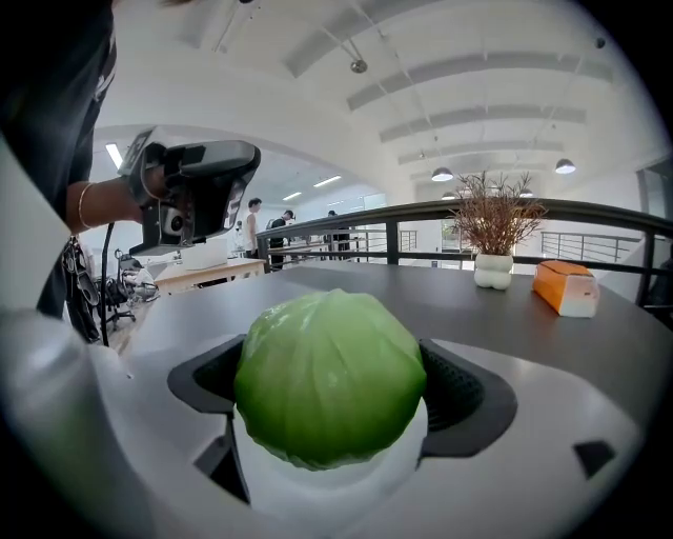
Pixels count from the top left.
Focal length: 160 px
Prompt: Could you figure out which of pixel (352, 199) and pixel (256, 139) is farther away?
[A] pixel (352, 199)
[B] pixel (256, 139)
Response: [A]

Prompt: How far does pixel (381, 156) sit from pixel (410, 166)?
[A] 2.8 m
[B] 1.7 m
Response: [B]

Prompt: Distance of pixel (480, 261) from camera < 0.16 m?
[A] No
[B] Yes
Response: [A]

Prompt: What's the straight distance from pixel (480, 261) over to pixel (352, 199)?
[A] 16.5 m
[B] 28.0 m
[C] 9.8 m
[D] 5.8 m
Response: [D]

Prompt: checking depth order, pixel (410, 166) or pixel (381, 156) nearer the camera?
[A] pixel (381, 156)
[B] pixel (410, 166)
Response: [A]

